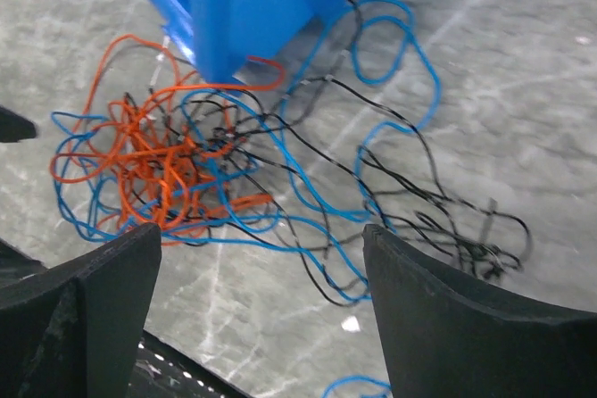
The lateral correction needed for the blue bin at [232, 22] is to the left.
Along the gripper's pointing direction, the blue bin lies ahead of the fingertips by 5.9 cm.
